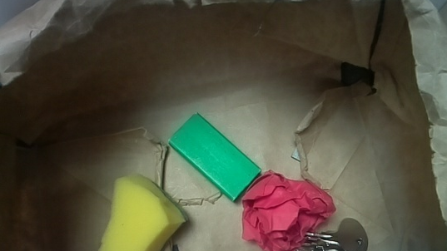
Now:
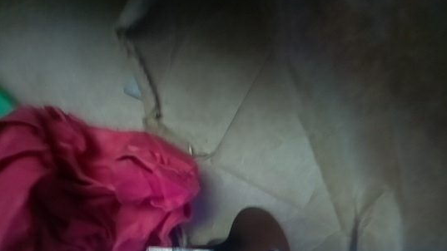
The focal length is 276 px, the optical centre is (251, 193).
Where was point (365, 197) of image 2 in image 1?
[409, 218]
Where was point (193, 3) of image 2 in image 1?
[326, 114]
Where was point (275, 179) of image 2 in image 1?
[360, 204]
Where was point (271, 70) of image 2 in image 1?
[363, 148]
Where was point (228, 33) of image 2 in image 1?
[342, 129]
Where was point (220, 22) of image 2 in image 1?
[338, 123]
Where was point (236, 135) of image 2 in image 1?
[342, 181]
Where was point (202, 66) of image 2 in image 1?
[328, 145]
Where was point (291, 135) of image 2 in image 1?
[371, 182]
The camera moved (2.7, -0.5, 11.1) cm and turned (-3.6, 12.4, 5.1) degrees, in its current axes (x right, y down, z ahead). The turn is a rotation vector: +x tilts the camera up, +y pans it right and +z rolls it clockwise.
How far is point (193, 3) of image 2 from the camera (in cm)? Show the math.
In image 1: (326, 114)
Lens distortion: too large to triangulate
Depth ≈ 9.8 cm
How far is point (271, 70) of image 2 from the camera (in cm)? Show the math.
In image 1: (363, 148)
Lens distortion: small
With the camera's turn undone = (363, 148) rotated by (3.6, -12.4, -5.1) degrees = (294, 126)
Parallax in y = 126 − 70 = 56 px
Pixels from centre = 126 − 193 = -67 px
Depth = (focal length × move down − pixels from centre × move ahead) / parallax = (276 × (-0.5) − (-67) × 11.1) / 56 = (-138 − (-743.7)) / 56 = 605.7 / 56 = 10.8 cm
